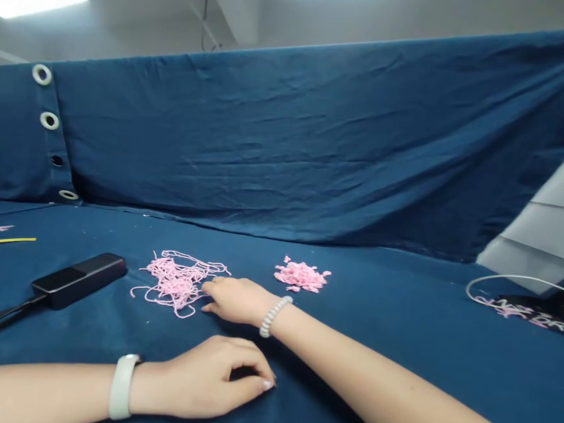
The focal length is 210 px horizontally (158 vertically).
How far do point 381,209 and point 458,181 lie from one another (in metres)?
0.192

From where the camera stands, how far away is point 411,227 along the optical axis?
2.498 ft

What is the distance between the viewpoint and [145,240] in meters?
0.511

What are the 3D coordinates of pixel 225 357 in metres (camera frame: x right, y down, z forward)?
(-0.055, 0.198, 0.193)

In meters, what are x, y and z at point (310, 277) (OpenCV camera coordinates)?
(0.058, 0.187, 0.460)

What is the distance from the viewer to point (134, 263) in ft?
1.274

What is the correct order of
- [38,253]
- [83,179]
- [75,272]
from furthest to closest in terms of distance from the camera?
[83,179] → [38,253] → [75,272]

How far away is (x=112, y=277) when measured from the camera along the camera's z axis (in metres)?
0.308

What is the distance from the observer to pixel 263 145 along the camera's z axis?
2.048 ft

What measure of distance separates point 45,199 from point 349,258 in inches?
47.61

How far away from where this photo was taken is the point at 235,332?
0.278 metres

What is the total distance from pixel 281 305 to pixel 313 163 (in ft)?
1.746

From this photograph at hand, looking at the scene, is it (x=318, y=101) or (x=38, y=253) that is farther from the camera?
(x=318, y=101)

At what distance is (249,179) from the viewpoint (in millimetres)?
672

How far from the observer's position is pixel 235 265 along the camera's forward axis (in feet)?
1.552

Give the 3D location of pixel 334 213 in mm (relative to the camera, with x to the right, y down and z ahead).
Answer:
(151, 11, 692)

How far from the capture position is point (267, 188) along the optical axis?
683 millimetres

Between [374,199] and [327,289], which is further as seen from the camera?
[374,199]

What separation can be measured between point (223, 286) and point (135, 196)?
0.669 metres

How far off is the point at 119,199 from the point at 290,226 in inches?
27.18

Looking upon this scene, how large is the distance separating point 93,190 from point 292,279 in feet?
2.893

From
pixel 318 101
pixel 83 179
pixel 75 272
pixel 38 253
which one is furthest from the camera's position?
pixel 83 179

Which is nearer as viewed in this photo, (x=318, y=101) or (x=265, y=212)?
(x=318, y=101)
